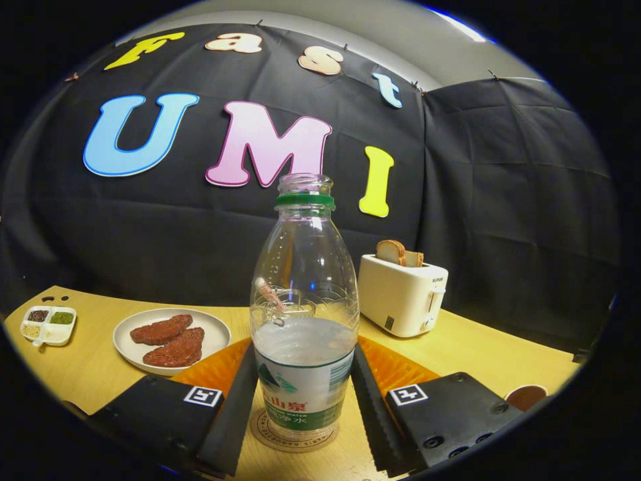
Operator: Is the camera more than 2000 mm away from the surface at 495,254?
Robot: No.
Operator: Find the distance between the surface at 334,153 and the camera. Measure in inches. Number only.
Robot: 26.3
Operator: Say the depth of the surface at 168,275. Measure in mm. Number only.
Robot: 423
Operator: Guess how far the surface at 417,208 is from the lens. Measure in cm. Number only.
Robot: 97.0
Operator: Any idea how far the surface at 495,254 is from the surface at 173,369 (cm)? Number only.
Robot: 111.0
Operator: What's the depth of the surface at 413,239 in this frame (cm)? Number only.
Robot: 96.8
